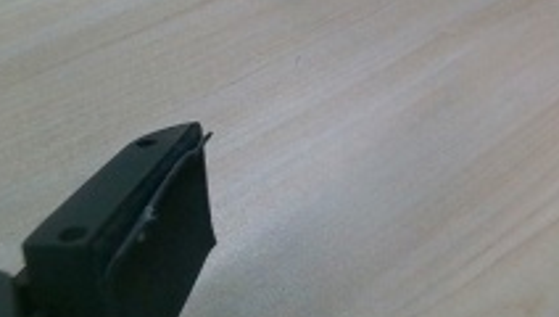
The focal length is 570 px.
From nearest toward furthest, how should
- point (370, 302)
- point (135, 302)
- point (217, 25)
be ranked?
1. point (135, 302)
2. point (370, 302)
3. point (217, 25)

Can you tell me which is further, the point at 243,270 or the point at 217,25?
the point at 217,25

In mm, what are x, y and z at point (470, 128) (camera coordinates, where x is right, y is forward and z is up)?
(56, 161, 9)

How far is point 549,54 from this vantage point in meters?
0.177

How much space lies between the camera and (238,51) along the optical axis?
0.164 m

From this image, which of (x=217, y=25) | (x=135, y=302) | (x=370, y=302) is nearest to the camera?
(x=135, y=302)

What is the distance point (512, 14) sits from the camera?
18.2cm

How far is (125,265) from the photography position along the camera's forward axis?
0.240 ft

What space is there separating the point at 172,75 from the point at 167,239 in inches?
3.24

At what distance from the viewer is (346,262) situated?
0.465ft

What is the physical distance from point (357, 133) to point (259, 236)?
39 mm

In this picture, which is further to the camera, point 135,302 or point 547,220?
point 547,220

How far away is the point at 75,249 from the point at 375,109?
0.355 feet

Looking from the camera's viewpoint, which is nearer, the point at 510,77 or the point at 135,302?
the point at 135,302

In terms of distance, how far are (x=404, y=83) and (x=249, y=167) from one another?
0.053 m

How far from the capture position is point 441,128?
0.160 m

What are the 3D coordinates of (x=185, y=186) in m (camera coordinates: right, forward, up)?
(-0.014, 0.091, -0.004)

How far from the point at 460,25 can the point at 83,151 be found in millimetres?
117

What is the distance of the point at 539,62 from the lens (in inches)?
6.88

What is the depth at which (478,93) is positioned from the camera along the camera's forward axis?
167mm

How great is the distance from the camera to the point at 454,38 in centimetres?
17.5

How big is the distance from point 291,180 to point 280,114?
19mm

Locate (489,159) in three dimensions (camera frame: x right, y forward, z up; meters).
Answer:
(0.060, 0.157, -0.001)
